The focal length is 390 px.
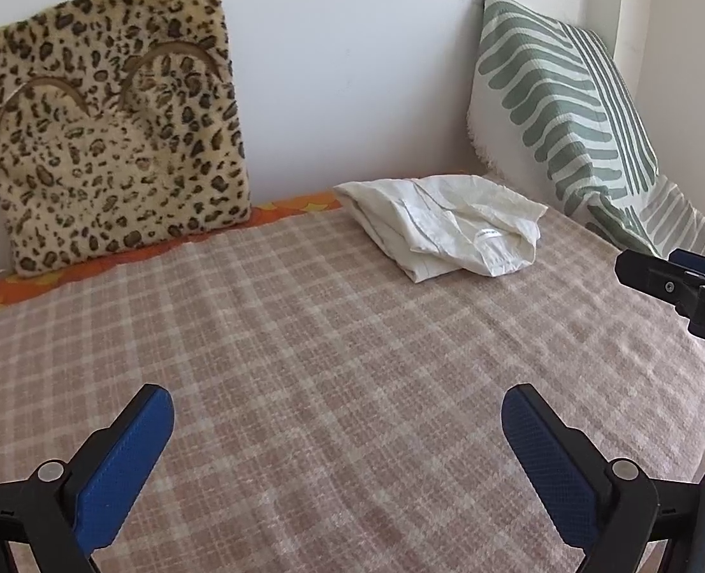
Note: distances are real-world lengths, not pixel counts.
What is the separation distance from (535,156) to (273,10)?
1.754ft

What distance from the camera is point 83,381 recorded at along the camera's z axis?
11.60 inches

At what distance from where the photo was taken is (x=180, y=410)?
29.4cm

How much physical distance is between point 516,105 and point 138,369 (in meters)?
0.755

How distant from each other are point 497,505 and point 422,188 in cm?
40.9

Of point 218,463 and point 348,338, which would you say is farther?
point 348,338

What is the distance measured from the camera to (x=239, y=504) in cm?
23.3

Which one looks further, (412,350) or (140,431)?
(412,350)

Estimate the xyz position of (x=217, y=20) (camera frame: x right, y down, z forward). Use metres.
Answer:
(-0.172, -0.345, 0.405)

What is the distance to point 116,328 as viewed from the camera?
1.151 feet

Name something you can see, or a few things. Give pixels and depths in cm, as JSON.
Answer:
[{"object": "small white garment", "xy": [445, 223], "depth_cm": 49.9}, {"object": "pink checked blanket", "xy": [320, 392], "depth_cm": 32.8}, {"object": "leopard-print cushion", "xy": [110, 124], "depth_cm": 39.6}]

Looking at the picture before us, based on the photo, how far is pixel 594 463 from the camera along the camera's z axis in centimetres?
6.8

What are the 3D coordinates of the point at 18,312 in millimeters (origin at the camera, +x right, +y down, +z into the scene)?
(-395, 35, 344)

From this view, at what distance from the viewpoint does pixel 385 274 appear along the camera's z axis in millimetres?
461

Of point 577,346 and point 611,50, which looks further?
point 611,50

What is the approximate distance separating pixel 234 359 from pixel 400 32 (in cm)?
61.9

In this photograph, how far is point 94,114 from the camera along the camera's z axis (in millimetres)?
379

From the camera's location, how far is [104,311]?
0.366 metres
